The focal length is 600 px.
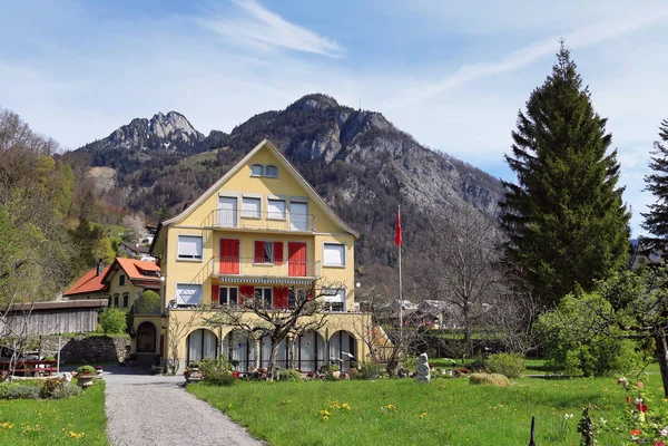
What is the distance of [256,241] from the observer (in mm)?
40375

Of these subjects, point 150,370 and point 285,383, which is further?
point 150,370

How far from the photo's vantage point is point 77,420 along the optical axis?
15648 mm

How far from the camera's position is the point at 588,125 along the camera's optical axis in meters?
45.0

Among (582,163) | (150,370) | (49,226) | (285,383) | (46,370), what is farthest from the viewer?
(49,226)

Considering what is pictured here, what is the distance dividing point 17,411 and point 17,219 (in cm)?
2518

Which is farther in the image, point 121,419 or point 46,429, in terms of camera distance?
point 121,419

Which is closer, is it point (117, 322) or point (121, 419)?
point (121, 419)

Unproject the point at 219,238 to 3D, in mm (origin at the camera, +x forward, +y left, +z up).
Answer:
(39625, 7481, -985)

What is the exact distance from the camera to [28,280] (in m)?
32.9

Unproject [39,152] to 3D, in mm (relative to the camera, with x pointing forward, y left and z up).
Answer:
(75500, 36783, 8831)

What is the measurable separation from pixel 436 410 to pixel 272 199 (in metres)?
26.4

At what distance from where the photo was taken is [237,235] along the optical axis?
40.0 m

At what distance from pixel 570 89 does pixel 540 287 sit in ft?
50.9

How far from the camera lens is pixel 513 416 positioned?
600 inches

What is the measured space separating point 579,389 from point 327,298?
73.7 ft

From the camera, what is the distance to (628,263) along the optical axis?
45188mm

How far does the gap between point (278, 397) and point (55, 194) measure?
2669 inches

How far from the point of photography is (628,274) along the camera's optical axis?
17328 millimetres

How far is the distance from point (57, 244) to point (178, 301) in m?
13.9

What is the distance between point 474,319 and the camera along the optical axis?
1620 inches

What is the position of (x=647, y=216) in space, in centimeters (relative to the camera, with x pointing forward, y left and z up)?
(4766, -2471, 48)

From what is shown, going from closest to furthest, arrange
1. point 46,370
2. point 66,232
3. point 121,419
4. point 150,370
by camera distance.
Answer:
point 121,419 → point 46,370 → point 150,370 → point 66,232
